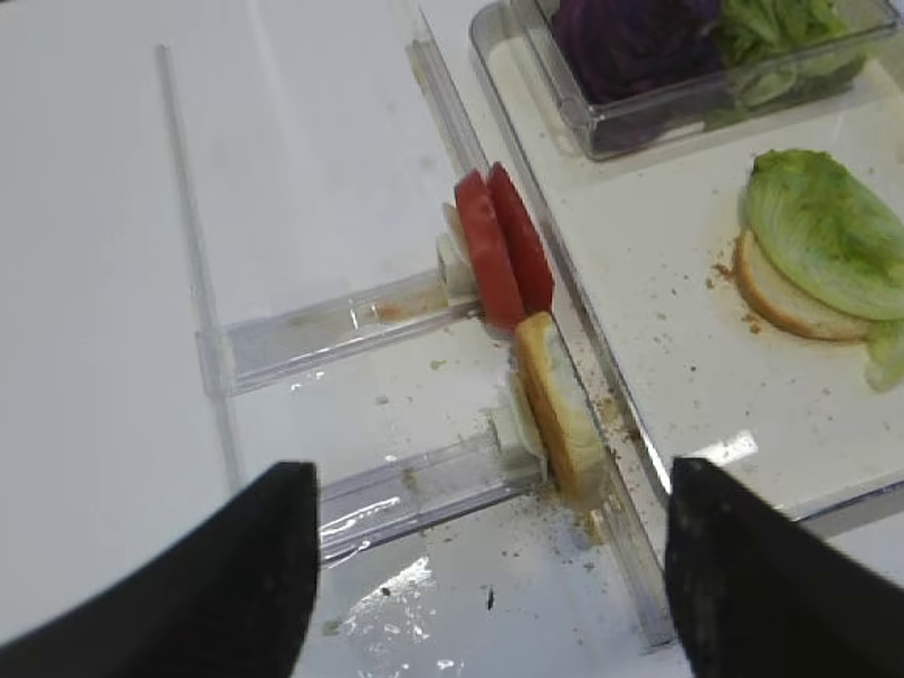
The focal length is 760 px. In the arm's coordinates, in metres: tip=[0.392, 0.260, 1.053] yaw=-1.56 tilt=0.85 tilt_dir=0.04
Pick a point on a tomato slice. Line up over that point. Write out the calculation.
Tomato slice: pixel (487, 244)
Going straight down, the gripper lands at: (509, 650)
Offset right in the image ~ -0.005 m
Offset up in the image ~ 0.171 m
Image right, in the arm's axes = (cos(yaw), sin(yaw)) = (cos(-1.56), sin(-1.56)) = (0.011, -1.000)
Image up, in the arm's axes = (-sin(yaw), cos(yaw)) = (1.000, 0.011)
Move = offset right * image right + offset up * image up = -0.005 * (0.011, -1.000) + 0.171 * (1.000, 0.011) = (0.171, 0.007) m
Goal = tip + move = (0.392, 0.260) + (0.171, 0.007) = (0.563, 0.267) m
Length of the move = sqrt(0.171**2 + 0.007**2) = 0.171 m
Already lined up (within 0.02 m)? 0.171 >= 0.02, so no
